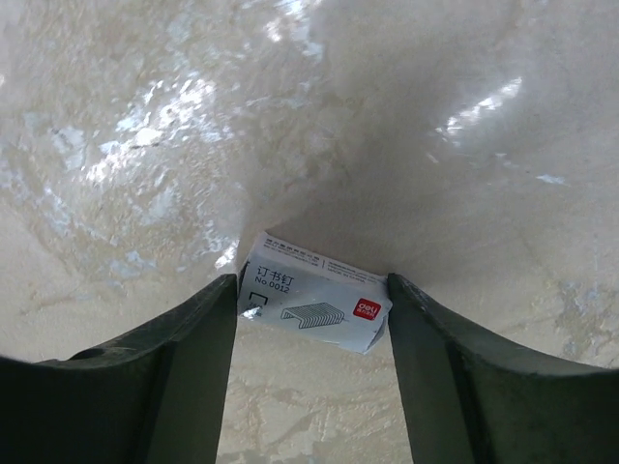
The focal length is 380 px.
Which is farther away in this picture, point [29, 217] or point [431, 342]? Point [29, 217] is deeper.
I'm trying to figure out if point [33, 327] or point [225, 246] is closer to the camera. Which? Point [225, 246], it seems.
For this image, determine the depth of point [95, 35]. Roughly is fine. It's about 12 cm away.
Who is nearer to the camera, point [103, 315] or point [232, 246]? Point [232, 246].
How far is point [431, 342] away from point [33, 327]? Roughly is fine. Roughly 20 cm in a straight line.
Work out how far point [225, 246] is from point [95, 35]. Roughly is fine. I get 8 cm.
